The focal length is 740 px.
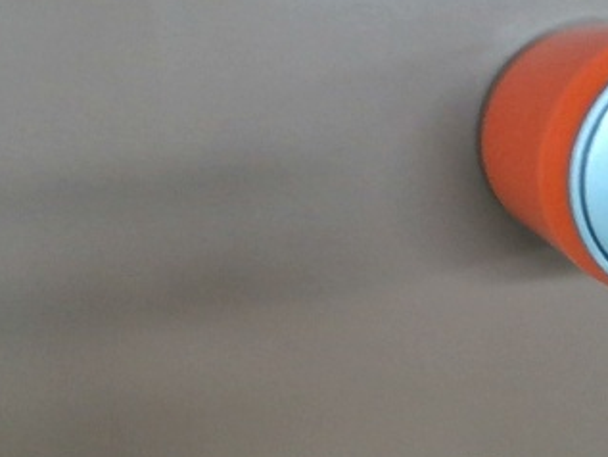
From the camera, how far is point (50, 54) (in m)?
0.613

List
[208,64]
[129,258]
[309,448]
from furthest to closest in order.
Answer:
[309,448], [129,258], [208,64]

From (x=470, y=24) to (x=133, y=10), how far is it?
27.7 cm

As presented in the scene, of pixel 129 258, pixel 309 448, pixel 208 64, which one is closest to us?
pixel 208 64

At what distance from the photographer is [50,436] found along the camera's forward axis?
2.303 ft

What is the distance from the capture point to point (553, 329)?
0.669 meters

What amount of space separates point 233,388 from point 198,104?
0.856 feet

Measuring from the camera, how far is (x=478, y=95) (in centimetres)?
61.9

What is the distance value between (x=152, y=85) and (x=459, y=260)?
0.997 ft

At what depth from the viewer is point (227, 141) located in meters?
0.630

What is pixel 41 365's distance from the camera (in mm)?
684

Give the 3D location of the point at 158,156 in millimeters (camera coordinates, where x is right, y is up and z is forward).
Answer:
(-125, 62, 634)

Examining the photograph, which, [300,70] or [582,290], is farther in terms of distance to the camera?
[582,290]

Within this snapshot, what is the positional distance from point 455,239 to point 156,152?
0.883 ft

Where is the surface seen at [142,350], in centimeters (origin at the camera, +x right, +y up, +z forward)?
(-14.7, -11.1, 67.9)

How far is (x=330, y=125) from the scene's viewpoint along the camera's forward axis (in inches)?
24.64

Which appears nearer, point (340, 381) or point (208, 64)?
point (208, 64)

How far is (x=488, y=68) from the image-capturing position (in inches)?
24.15

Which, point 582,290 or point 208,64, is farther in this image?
point 582,290

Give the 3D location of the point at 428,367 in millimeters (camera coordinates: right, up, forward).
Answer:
(113, -126, 680)

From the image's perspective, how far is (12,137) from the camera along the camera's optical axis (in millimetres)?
630

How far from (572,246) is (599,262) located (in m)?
0.025

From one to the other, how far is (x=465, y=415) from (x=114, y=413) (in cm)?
32.6
